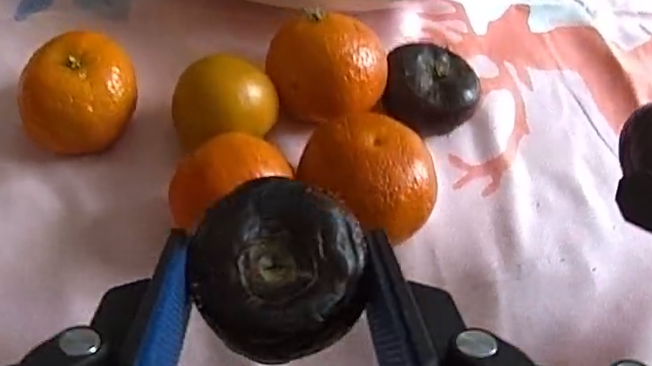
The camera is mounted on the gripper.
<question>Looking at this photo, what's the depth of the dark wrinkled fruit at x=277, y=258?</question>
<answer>4.2 inches.</answer>
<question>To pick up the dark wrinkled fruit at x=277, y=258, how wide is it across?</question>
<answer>1.5 inches.</answer>
